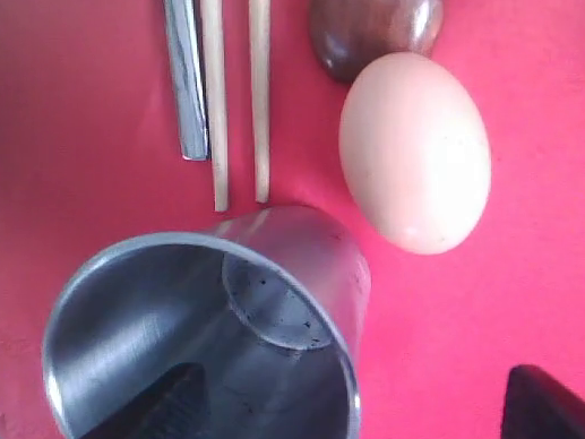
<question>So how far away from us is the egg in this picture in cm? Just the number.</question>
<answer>14.4</answer>
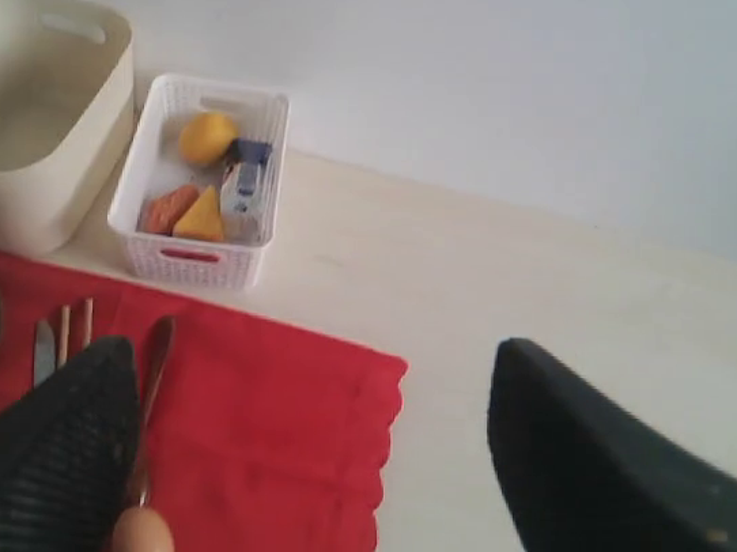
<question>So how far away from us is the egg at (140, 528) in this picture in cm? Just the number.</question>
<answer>48.4</answer>
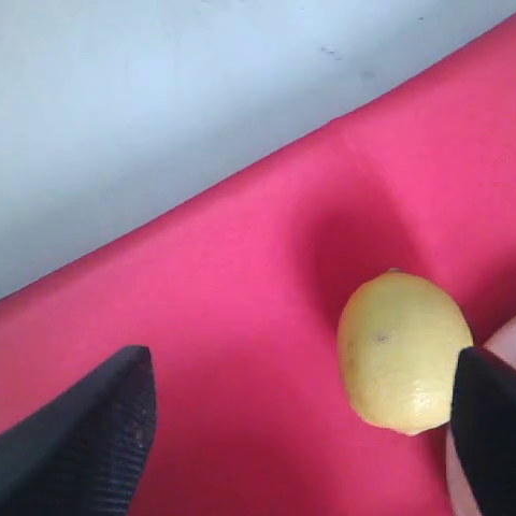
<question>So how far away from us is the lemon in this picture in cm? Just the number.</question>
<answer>20.7</answer>
